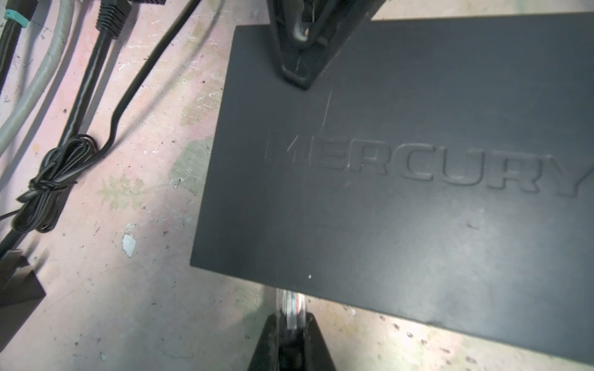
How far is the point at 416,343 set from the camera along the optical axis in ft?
0.297

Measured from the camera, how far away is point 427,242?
0.074m

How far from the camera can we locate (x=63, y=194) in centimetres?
13.5

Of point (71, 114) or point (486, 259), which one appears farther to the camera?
point (71, 114)

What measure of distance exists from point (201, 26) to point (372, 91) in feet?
0.390

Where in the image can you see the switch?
(401, 209)

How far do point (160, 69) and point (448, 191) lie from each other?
0.562 ft

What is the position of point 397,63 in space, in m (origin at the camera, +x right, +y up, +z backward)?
(0.044, 0.053, -0.086)

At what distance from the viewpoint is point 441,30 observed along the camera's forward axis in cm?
8.3

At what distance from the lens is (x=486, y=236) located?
7.0 centimetres

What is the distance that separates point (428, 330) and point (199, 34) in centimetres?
19.6

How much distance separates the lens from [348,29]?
80 mm

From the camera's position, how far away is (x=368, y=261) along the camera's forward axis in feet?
0.255

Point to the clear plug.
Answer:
(291, 303)

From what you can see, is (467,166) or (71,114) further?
(71,114)

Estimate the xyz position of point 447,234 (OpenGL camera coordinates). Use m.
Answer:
(0.055, -0.011, -0.072)

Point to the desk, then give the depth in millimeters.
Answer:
(112, 289), 123 millimeters

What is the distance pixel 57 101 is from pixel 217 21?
130mm

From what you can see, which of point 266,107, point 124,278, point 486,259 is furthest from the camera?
point 124,278

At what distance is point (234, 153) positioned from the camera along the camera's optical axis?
94 mm
